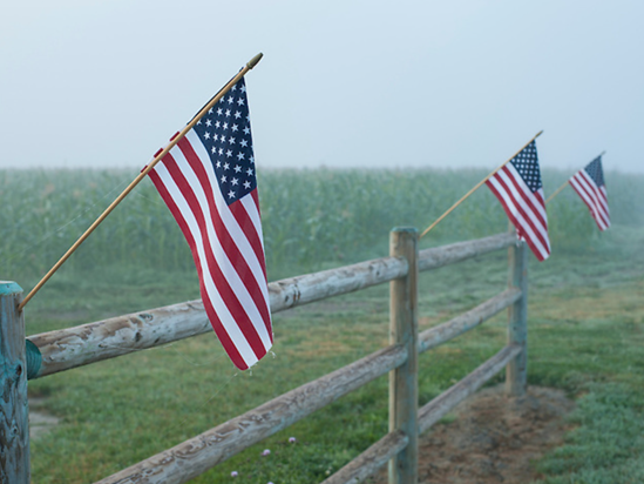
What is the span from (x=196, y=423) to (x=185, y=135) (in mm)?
3845

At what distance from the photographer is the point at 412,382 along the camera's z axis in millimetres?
3946

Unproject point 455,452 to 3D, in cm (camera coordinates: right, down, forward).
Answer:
(98, 154, 495)

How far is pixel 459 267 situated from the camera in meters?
14.1

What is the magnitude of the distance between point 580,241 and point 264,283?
50.5ft

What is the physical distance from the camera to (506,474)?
4585mm

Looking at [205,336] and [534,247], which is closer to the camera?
[534,247]

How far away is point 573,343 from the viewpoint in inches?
311

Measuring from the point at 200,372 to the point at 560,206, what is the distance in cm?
1278

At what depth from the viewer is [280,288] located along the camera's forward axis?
288 centimetres

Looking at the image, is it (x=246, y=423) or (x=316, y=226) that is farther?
(x=316, y=226)

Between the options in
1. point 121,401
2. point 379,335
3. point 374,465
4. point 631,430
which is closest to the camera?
point 374,465

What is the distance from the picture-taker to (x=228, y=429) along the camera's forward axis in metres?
2.62

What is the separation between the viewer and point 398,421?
13.0 ft

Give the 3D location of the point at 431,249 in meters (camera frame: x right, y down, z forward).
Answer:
(0.72, 0.05, 4.45)

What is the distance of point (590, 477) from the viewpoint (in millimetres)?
4327

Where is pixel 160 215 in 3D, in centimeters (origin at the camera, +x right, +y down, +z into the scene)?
(-315, -51, 1310)

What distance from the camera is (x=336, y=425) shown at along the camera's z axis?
5.30m

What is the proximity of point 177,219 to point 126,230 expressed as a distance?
441 inches

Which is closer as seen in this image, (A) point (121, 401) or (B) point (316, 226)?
(A) point (121, 401)

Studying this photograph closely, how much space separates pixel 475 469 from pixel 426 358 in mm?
2848

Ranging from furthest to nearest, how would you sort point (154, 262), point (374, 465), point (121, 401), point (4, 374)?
1. point (154, 262)
2. point (121, 401)
3. point (374, 465)
4. point (4, 374)

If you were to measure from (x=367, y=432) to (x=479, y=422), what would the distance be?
105 centimetres
